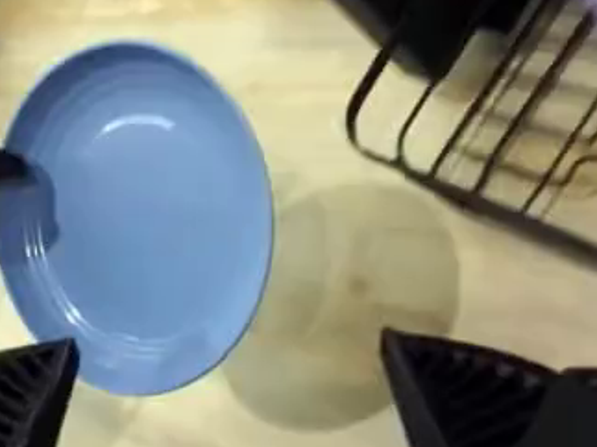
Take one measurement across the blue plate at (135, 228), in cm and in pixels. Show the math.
Physical size ≈ 17.3 cm
Opposite edges: (133, 43), (133, 394)
Size in pixels = 394 − 43 = 351 px
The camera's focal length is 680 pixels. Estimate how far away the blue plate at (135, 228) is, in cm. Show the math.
Depth = focal length × physical size ÷ size in pixels = 680 × 17.3 ÷ 351 = 33.5 cm
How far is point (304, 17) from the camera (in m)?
0.557
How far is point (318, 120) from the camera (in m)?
0.512
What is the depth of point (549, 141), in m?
0.400
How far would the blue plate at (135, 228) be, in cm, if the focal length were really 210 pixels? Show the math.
Depth = focal length × physical size ÷ size in pixels = 210 × 17.3 ÷ 351 = 10.4 cm
